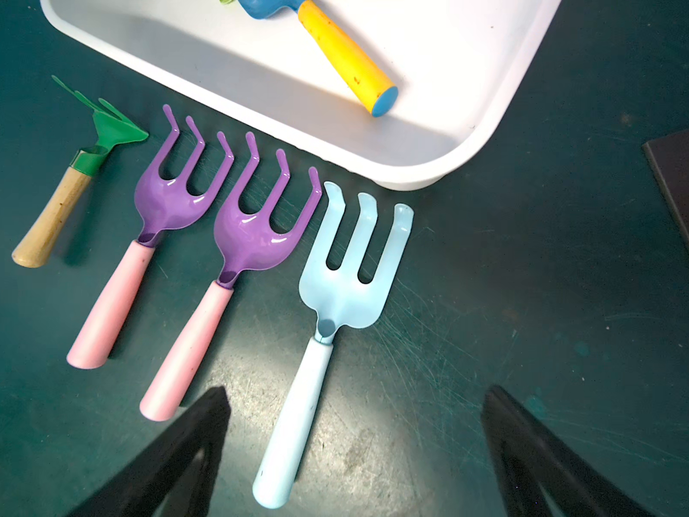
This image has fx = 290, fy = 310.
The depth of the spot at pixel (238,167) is 0.25m.
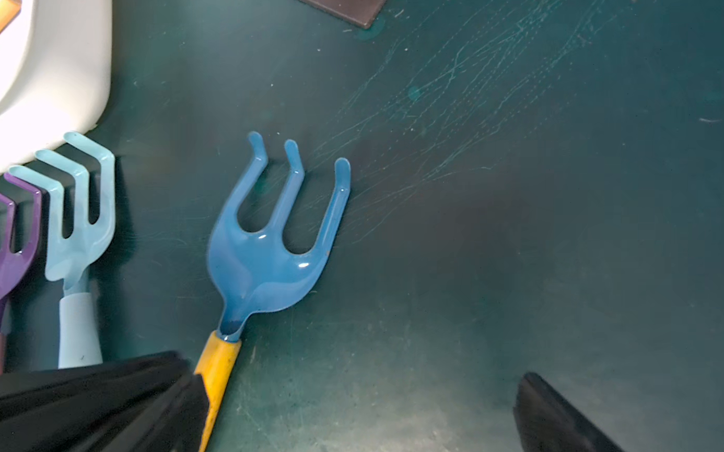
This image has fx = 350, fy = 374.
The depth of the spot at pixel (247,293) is 0.21m.
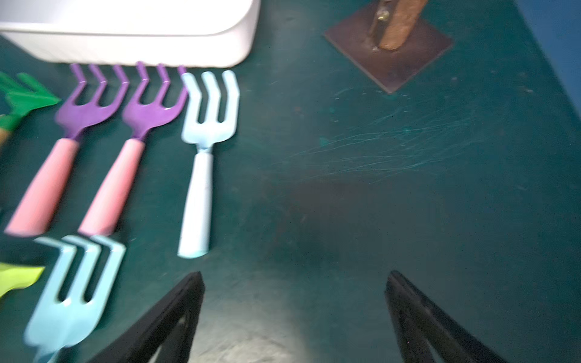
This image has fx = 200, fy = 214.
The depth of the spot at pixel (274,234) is 0.23m.
